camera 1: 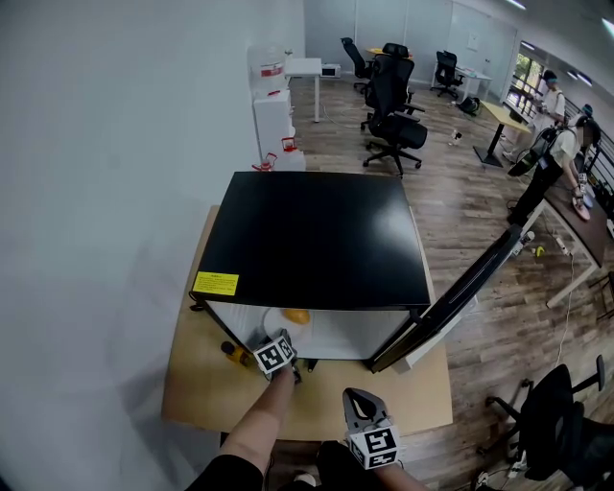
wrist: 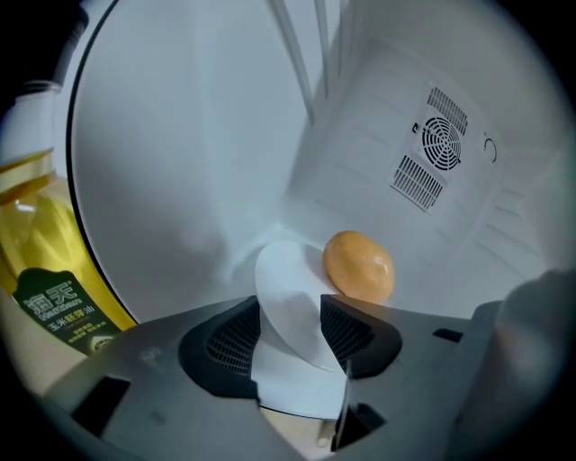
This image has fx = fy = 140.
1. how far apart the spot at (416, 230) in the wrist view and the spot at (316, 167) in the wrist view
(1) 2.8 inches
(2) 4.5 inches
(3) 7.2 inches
3
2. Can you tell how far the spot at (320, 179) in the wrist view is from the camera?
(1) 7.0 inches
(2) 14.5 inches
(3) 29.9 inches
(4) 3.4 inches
1
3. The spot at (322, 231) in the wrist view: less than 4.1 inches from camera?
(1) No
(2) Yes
1
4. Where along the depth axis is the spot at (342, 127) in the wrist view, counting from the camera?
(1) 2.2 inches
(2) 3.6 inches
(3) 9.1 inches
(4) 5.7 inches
4
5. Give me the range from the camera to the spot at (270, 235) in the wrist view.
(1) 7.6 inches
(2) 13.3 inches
1
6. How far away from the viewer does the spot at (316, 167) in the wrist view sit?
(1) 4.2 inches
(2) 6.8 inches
2
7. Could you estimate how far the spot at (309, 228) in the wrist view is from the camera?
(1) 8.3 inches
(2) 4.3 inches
1
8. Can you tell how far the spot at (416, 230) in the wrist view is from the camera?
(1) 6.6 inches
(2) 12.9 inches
1
